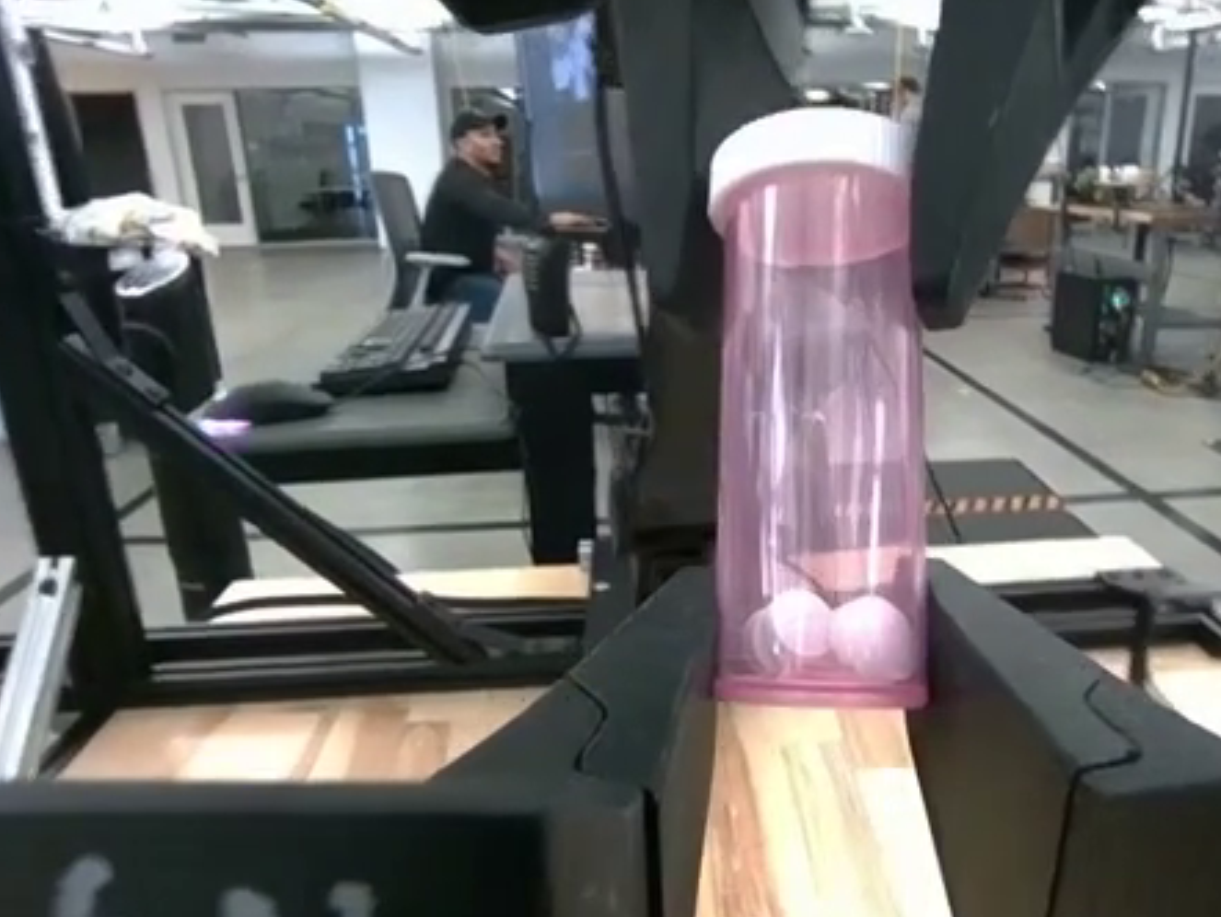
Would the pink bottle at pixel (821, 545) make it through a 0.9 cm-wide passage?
no
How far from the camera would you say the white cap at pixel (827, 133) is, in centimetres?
around 10.2 cm
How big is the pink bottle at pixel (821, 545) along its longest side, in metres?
around 0.066 m
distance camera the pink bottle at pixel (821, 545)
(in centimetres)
around 9.6 cm
